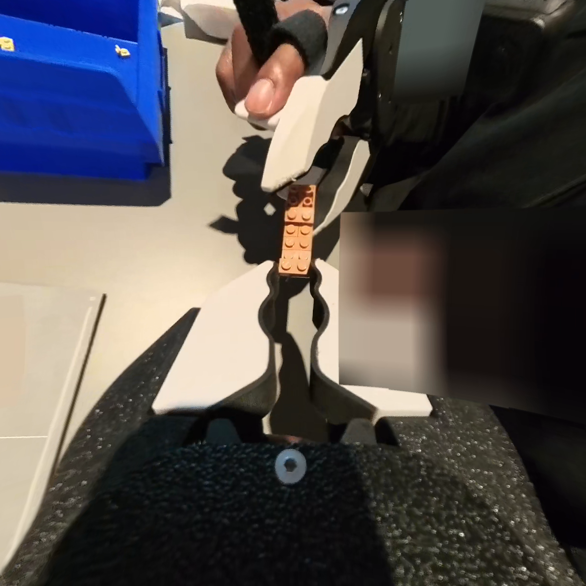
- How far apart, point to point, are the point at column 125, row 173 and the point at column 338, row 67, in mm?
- approx 197 millimetres
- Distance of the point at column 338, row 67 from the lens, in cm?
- That's 12.3 centimetres.
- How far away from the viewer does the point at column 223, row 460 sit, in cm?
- That's 5.1 centimetres.
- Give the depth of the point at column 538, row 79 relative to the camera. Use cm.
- Its depth is about 14.2 centimetres.
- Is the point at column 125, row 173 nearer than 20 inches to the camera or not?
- Yes
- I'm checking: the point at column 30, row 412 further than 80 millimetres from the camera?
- Yes
